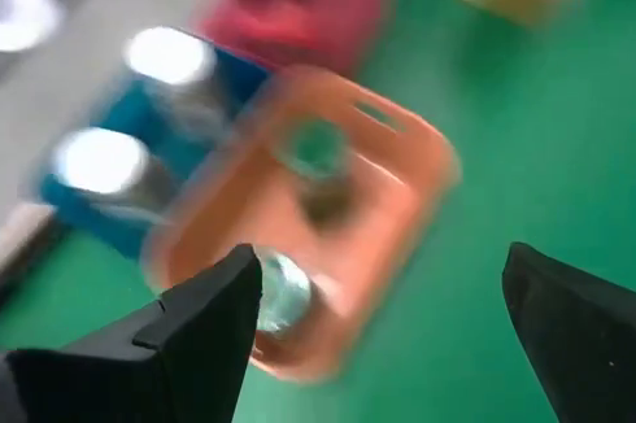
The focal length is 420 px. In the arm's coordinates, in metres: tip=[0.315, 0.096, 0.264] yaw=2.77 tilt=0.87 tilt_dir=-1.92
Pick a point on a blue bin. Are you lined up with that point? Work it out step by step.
Blue bin: at (129, 116)
Going straight down, the gripper lands at: (364, 377)
Error right in the image ≈ -0.209 m
Error up in the image ≈ 0.211 m
Image right, in the arm's axes = (cos(yaw), sin(yaw)) = (cos(2.77), sin(2.77)) = (-0.932, 0.363)
Image up, in the arm's axes = (-sin(yaw), cos(yaw)) = (-0.363, -0.932)
Move = error right × image right + error up × image up = -0.209 × (-0.932, 0.363) + 0.211 × (-0.363, -0.932) = (0.118, -0.273) m
Target = tip + move = (0.315, 0.096) + (0.118, -0.273) = (0.433, -0.177) m
Length of the move = √(0.118² + (-0.273)²) = 0.297 m
Lined up (within 0.02 m)? 0.297 ≥ 0.02, so no
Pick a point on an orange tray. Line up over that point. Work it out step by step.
Orange tray: at (236, 209)
Going straight down, the gripper lands at: (364, 377)
Error right in the image ≈ -0.102 m
Error up in the image ≈ 0.122 m
Image right, in the arm's axes = (cos(yaw), sin(yaw)) = (cos(2.77), sin(2.77)) = (-0.932, 0.363)
Image up, in the arm's axes = (-sin(yaw), cos(yaw)) = (-0.363, -0.932)
Move = error right × image right + error up × image up = -0.102 × (-0.932, 0.363) + 0.122 × (-0.363, -0.932) = (0.051, -0.151) m
Target = tip + move = (0.315, 0.096) + (0.051, -0.151) = (0.366, -0.055) m
Length of the move = √(0.051² + (-0.151)²) = 0.159 m
Already lined up (within 0.02 m)? 0.159 ≥ 0.02, so no
